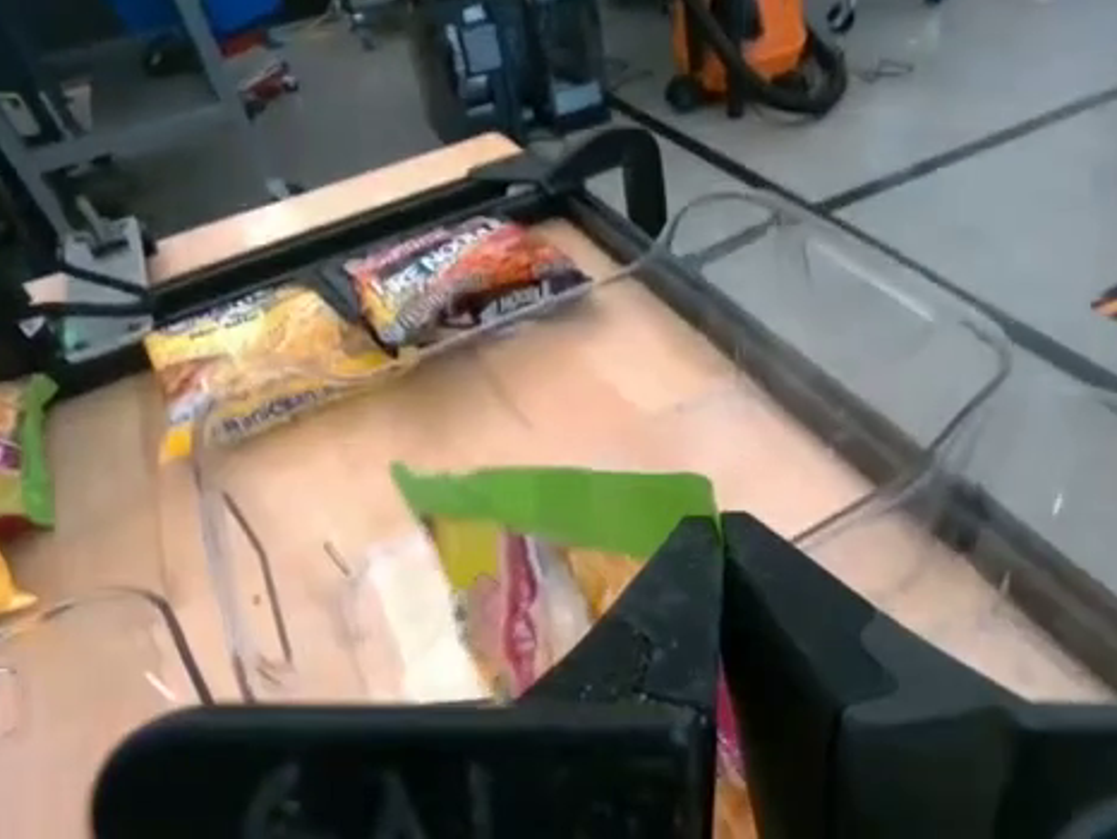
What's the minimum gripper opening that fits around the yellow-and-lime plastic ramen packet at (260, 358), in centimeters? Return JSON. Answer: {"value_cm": 10}
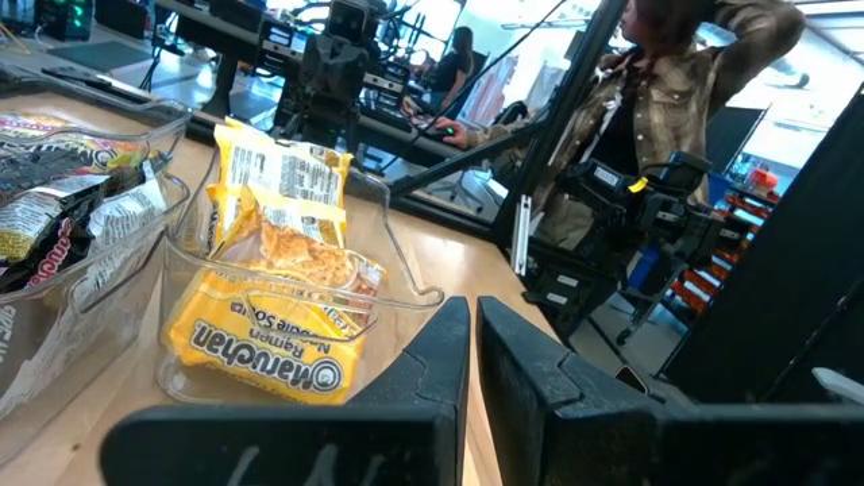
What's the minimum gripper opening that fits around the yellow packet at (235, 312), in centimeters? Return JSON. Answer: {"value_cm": 6}
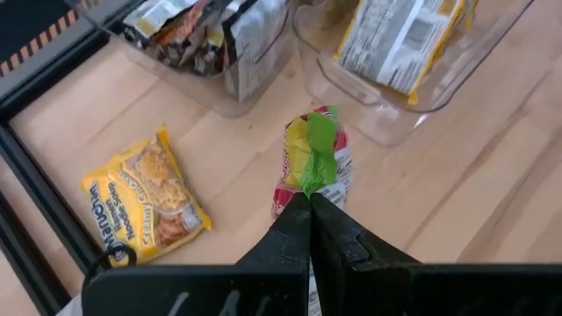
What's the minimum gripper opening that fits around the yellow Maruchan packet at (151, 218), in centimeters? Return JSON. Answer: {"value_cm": 10}
